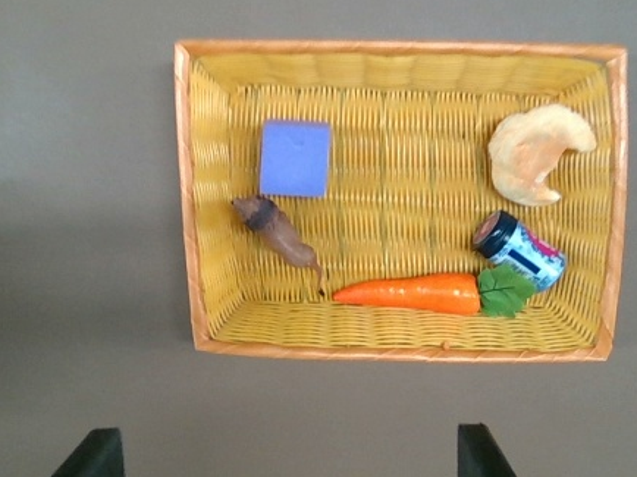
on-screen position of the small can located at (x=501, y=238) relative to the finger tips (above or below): above
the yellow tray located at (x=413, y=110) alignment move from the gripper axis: right by 0.095 metres; up by 0.126 metres
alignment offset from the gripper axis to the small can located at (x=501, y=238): right by 0.172 metres; up by 0.007 metres
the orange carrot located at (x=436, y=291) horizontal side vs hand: right
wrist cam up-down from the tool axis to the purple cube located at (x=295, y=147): up by 0.090 metres
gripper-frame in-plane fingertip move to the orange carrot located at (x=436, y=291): right by 0.117 metres; down by 0.047 metres
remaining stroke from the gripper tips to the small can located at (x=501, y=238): 0.365 metres
